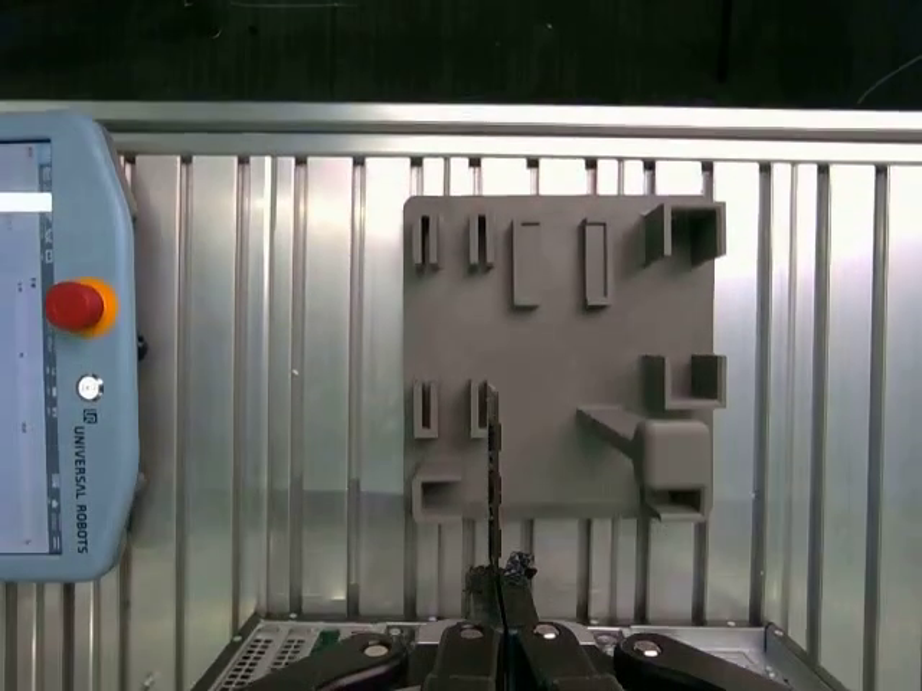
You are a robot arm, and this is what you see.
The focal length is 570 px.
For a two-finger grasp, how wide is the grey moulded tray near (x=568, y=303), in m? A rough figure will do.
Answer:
0.20 m.
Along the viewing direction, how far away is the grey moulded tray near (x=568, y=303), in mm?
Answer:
381 mm.
